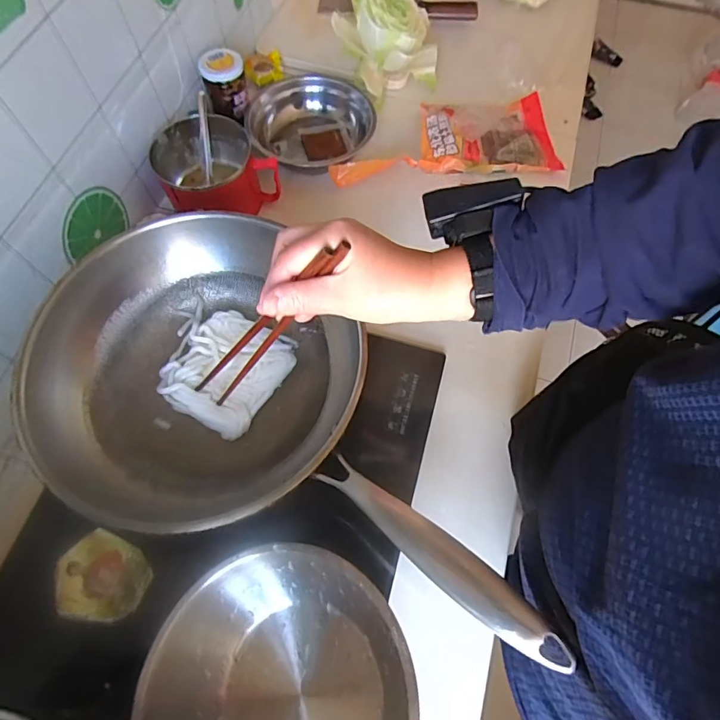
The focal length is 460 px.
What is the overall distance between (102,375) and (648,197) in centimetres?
49.9

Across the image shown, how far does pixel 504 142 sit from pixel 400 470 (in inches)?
21.67

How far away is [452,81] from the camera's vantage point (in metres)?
0.791

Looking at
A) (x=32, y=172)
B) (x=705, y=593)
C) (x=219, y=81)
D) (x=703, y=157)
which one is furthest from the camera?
(x=219, y=81)

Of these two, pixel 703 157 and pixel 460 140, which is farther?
pixel 460 140

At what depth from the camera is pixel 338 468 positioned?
0.375m

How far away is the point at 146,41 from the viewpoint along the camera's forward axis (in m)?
0.575

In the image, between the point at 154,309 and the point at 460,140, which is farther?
the point at 460,140

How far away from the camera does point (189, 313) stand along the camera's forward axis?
523 mm

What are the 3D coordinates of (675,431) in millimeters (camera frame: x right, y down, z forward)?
(199, 45, 288)

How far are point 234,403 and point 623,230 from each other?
1.212 ft

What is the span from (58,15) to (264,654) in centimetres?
62.4

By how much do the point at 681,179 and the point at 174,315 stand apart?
474 mm

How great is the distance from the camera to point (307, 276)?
326 mm

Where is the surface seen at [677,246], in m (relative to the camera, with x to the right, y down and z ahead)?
(0.195, -0.070, 0.280)

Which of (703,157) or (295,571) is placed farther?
(295,571)

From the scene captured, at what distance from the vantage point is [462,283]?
1.040ft

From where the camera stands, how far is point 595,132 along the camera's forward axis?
5.715 feet

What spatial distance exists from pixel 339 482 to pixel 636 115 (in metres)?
2.037

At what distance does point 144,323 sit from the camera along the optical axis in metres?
0.507

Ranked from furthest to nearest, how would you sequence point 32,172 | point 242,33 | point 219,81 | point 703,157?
point 242,33 > point 219,81 > point 32,172 > point 703,157

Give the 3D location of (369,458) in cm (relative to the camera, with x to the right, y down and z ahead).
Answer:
(1.6, 16.5, 76.2)

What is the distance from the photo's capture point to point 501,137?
2.366 feet
